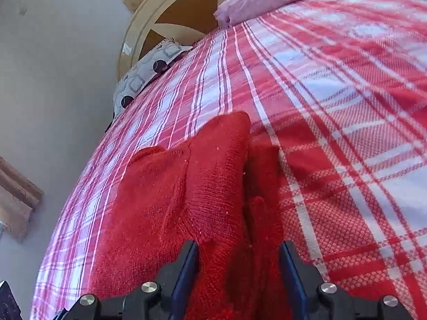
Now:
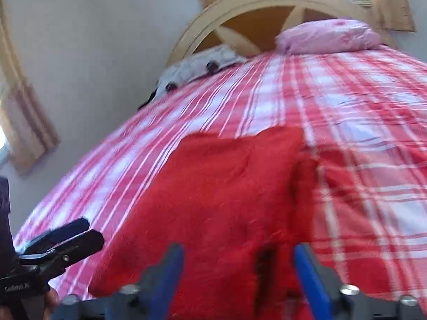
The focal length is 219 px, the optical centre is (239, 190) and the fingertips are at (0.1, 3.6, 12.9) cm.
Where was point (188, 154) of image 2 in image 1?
[140, 177]
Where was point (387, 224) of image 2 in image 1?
[388, 219]
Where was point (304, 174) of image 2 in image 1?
[262, 170]
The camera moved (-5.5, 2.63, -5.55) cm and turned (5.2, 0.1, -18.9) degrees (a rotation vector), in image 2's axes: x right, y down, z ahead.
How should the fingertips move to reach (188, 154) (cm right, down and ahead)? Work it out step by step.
Same point in image 1: (140, 177)
Lens distortion: too large to triangulate
Depth by eye: about 29.5 cm
Right of the camera: about -7.0 cm
Down from the camera: about -5.0 cm
From the fingertips = (right, down, depth) - fingertips = (-7.0, -5.0, 29.5) - (0.1, 3.6, 12.9) = (-7.1, -8.6, 16.6) cm
Would closing now pinch that exact spot? no
